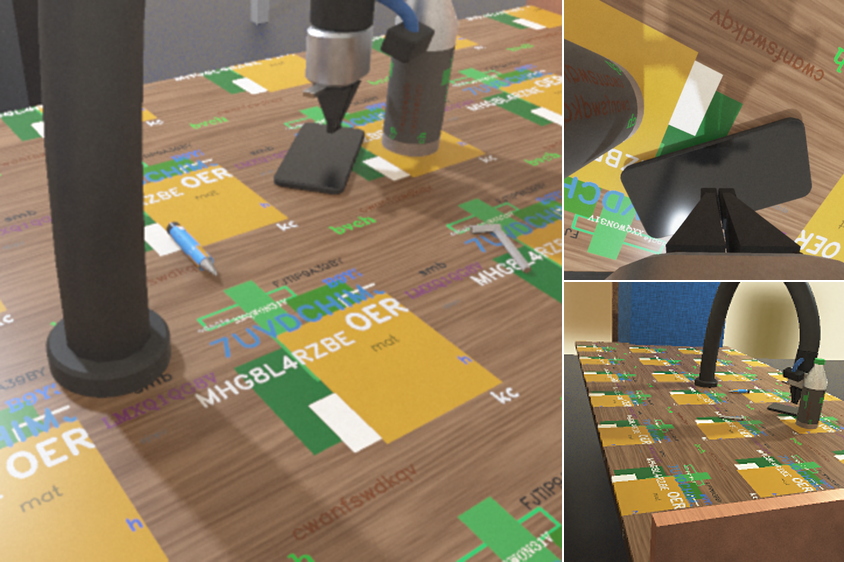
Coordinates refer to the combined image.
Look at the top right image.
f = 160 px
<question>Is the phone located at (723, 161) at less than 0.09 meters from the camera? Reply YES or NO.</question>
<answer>NO</answer>
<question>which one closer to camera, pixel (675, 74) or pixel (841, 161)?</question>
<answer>pixel (675, 74)</answer>
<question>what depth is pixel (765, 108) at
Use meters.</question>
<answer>0.129 meters</answer>
